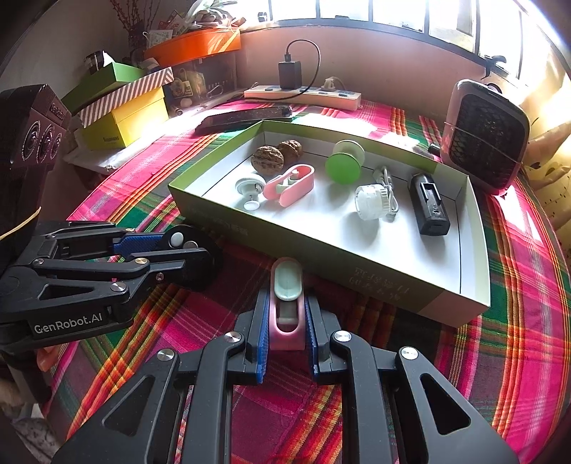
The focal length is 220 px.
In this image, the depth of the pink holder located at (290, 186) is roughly 0.174 m.
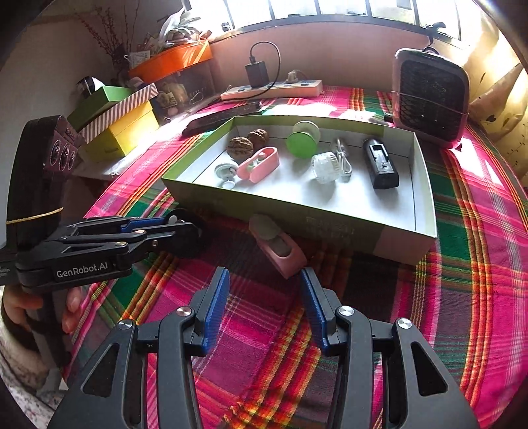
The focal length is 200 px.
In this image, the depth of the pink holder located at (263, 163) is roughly 0.200 m.
